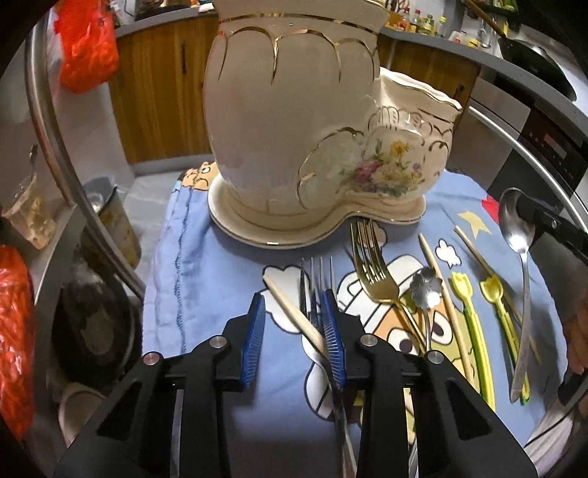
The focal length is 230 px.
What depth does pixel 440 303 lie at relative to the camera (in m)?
0.143

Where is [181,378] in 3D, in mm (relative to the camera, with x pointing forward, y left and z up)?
(62, 40, -47)

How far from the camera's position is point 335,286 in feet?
0.469

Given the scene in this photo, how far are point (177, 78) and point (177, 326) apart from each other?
3.100ft

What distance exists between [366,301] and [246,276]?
79 millimetres

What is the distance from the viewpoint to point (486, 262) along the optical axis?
0.174m

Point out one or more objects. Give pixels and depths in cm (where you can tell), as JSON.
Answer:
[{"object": "steel fork", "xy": [316, 279], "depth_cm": 14.4}, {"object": "ceramic holder", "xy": [312, 128], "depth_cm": 8.1}, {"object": "spoon", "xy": [516, 235]}]

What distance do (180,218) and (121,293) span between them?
1.537 feet

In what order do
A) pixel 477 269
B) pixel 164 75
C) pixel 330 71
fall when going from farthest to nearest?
pixel 164 75
pixel 477 269
pixel 330 71

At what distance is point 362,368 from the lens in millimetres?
66

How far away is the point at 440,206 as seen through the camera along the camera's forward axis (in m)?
0.212

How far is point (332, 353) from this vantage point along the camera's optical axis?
3.36 inches

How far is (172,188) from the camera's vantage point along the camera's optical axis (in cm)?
91.8

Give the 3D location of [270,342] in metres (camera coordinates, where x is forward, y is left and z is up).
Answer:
(0.116, 0.013, -0.054)

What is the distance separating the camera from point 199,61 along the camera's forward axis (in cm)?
59.1

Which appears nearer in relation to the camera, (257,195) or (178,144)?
(257,195)

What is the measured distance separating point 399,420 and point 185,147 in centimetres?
111.3

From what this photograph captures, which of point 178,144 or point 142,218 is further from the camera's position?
point 178,144
